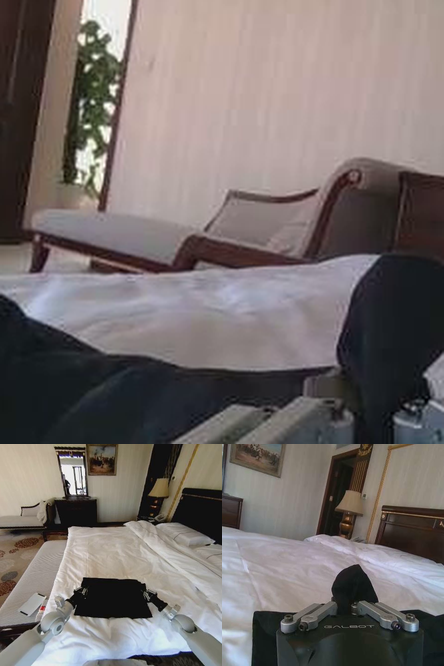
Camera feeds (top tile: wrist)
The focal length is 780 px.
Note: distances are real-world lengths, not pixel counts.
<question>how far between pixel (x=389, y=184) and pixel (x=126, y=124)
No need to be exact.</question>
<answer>7 ft.</answer>
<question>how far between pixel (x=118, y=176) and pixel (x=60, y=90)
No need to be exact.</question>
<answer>3 ft.</answer>
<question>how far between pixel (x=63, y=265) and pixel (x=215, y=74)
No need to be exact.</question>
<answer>5 ft.</answer>
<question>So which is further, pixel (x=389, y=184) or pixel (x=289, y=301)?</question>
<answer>Pixel (x=389, y=184).</answer>
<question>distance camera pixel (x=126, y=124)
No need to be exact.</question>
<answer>16 ft.</answer>
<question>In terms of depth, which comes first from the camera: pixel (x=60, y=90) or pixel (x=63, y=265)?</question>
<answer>Pixel (x=63, y=265).</answer>
